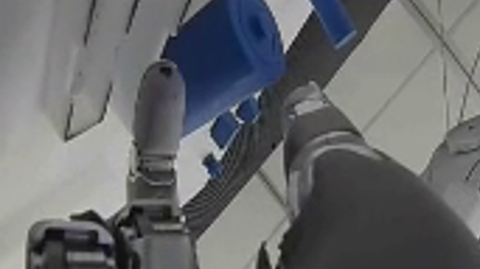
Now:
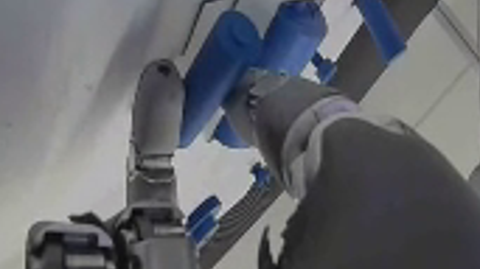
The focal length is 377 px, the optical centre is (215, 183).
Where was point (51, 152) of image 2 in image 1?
out of view
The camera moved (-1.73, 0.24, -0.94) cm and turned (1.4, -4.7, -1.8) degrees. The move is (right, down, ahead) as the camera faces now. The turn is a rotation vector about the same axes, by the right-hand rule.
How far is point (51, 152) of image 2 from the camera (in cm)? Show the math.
In image 1: out of view, so can't triangulate
Depth: about 11.7 cm
